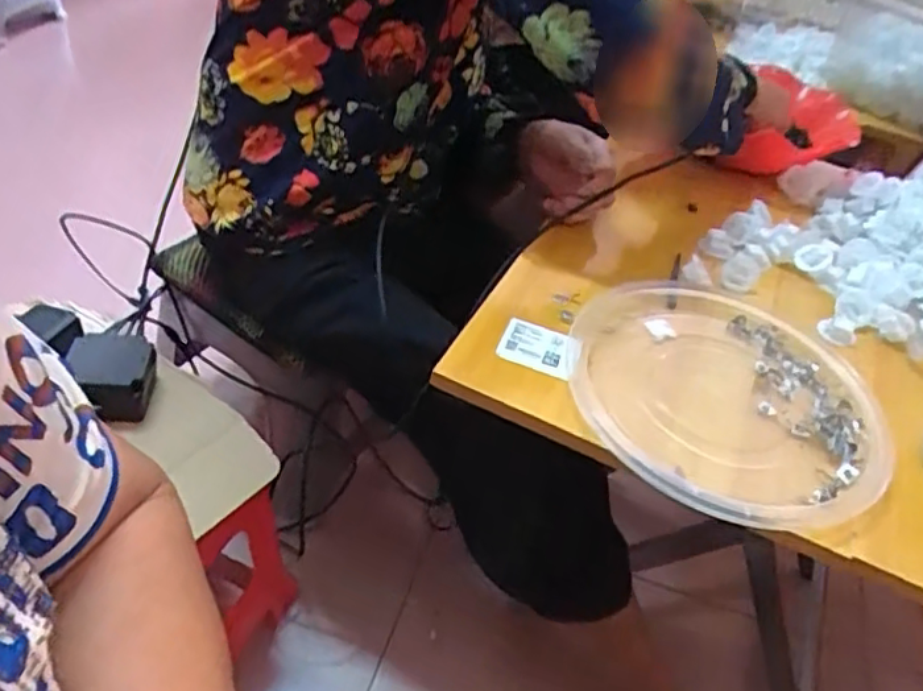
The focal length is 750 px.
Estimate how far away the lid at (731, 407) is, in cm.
57.1
